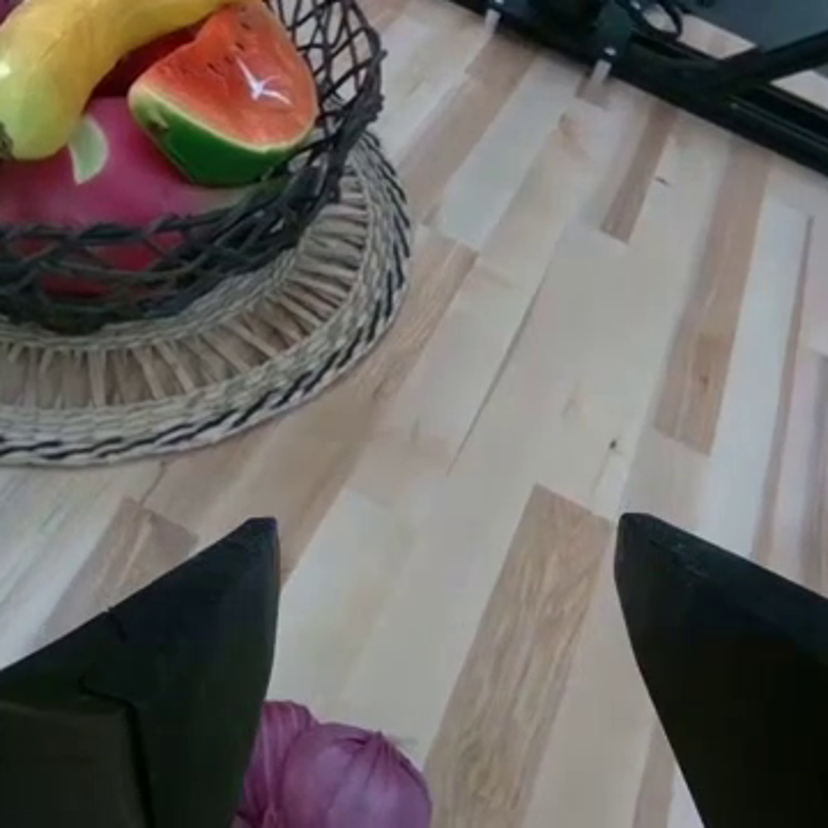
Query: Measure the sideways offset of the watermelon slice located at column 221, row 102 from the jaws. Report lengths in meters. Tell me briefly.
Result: For the watermelon slice located at column 221, row 102: 0.079 metres to the left.
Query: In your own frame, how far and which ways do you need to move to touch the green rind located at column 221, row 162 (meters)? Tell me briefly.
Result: It needs 0.079 metres to the left, 0.052 metres up and 0.245 metres forward.
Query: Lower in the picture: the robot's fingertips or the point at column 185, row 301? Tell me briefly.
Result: The robot's fingertips are lower in the picture.
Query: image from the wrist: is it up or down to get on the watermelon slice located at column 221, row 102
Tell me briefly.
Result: Looks like up.
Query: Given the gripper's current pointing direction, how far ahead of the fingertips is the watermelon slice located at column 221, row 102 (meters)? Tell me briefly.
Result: 0.250 metres ahead.
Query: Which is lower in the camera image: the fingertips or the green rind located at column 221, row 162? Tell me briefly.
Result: In the camera image, the fingertips appear lower than the green rind located at column 221, row 162.
